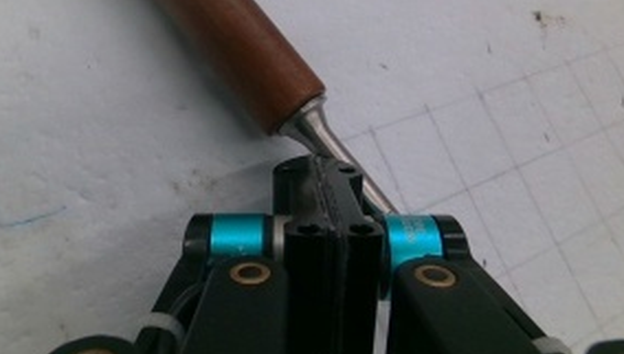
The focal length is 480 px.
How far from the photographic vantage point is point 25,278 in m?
0.092

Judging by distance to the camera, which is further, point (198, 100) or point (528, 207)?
point (528, 207)

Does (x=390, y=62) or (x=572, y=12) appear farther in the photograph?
(x=572, y=12)

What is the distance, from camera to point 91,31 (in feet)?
0.365

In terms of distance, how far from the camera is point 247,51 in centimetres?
9.6

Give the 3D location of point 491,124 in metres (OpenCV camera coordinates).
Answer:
(0.052, -0.015, 0.145)

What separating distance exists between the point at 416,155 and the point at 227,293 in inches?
3.25

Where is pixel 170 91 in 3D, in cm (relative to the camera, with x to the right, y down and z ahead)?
(-3.5, -2.1, 11.4)

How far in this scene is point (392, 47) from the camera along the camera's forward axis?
5.54 inches

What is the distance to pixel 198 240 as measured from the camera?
7.5cm

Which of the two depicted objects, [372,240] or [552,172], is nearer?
[372,240]

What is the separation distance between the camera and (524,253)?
0.443 feet

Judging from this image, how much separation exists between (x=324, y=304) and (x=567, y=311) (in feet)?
0.297

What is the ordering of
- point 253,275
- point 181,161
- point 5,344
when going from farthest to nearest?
point 181,161 → point 5,344 → point 253,275

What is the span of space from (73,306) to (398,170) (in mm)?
85

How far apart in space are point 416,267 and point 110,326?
0.064 meters

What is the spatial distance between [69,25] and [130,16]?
0.015m

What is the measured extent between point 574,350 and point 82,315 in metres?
0.123

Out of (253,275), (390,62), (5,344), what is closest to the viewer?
(253,275)

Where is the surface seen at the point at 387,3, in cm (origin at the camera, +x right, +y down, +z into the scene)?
(2.2, -5.2, 14.5)

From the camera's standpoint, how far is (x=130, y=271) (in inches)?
3.91

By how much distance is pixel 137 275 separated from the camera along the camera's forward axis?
0.099m

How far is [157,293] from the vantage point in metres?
0.100
